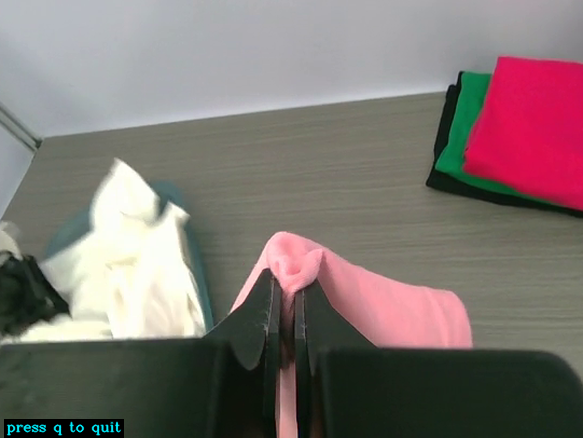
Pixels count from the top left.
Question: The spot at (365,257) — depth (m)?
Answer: 0.597 meters

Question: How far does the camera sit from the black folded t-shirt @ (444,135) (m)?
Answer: 0.642 meters

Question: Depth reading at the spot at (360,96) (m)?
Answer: 0.767 meters

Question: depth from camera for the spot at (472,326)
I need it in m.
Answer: 0.509 meters

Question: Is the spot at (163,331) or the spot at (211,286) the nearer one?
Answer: the spot at (163,331)

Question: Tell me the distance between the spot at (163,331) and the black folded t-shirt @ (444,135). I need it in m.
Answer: 0.494 meters

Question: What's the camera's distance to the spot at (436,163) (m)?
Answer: 0.595 meters

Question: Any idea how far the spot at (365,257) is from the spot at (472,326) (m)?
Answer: 0.165 meters

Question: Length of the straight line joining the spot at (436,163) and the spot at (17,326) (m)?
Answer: 0.606 meters

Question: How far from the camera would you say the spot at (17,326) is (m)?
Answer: 0.547 meters

